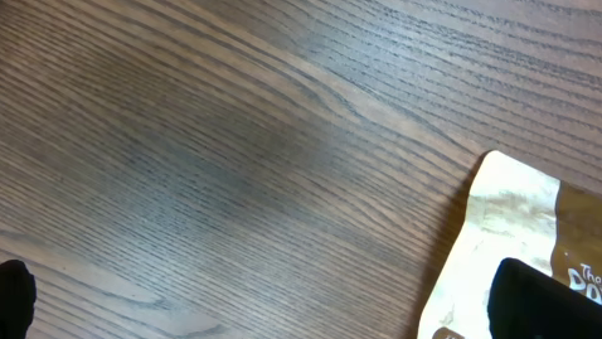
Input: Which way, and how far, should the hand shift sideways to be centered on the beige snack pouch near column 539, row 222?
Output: right: 16.1 cm
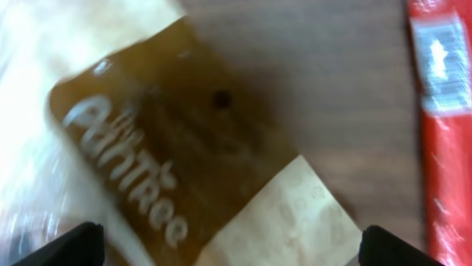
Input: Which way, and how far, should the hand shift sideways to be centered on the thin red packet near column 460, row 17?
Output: right: 8.2 cm
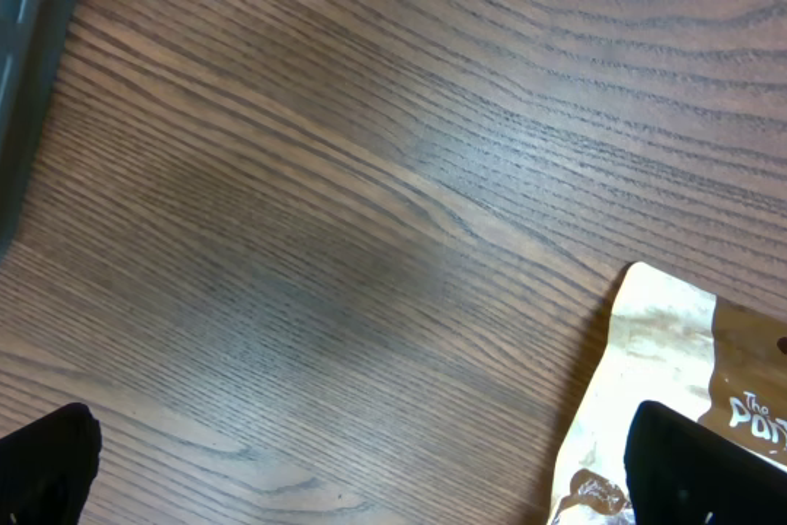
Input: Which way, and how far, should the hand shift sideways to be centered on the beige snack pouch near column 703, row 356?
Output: right: 16.9 cm
